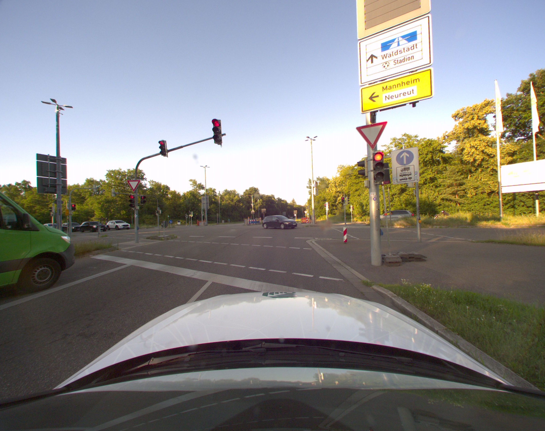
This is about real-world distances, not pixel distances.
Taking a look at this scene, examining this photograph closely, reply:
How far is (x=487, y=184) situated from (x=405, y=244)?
3584cm

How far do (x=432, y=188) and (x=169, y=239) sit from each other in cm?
4651

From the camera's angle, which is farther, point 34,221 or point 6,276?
point 34,221

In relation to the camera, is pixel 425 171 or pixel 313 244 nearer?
pixel 313 244

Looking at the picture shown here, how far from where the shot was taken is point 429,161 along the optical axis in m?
41.6

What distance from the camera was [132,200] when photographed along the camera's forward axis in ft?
212

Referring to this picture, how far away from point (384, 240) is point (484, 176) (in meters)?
36.2

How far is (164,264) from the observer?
261 inches

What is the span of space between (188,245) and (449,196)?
137 feet

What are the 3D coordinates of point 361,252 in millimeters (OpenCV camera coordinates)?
(3222, 1420, 7731)

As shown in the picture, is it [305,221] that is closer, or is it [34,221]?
[34,221]

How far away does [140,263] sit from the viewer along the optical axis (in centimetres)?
682

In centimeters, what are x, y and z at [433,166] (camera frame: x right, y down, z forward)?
(3224, -972, 4184)

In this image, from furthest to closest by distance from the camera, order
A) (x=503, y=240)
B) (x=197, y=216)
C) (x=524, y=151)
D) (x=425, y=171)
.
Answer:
(x=197, y=216) > (x=425, y=171) > (x=524, y=151) > (x=503, y=240)

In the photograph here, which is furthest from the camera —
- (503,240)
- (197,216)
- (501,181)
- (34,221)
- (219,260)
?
(197,216)

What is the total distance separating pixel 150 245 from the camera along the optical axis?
11896 millimetres

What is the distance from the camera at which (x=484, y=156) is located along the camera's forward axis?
3181cm

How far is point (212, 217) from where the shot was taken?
76.2m

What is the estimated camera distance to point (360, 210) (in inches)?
1762

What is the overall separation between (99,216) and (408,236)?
302 feet

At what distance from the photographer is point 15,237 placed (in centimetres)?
396

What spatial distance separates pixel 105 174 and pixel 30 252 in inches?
3163

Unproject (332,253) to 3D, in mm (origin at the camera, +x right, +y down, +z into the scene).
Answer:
(2159, 1493, 7815)
